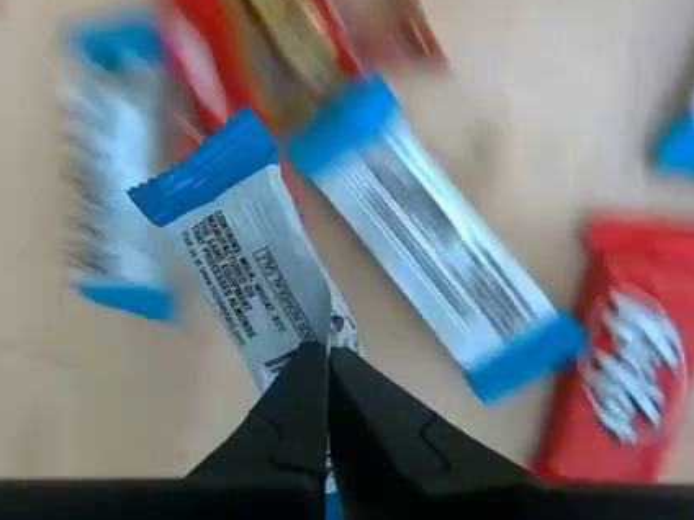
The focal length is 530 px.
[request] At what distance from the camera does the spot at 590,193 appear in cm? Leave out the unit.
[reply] 15.5
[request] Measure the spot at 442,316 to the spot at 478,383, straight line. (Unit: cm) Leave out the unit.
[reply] 2.2
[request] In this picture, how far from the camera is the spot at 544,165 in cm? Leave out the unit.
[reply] 15.5
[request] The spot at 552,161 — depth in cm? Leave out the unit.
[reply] 15.4
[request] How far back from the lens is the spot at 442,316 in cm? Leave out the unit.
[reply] 15.2
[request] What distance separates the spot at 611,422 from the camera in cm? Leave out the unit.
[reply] 15.4
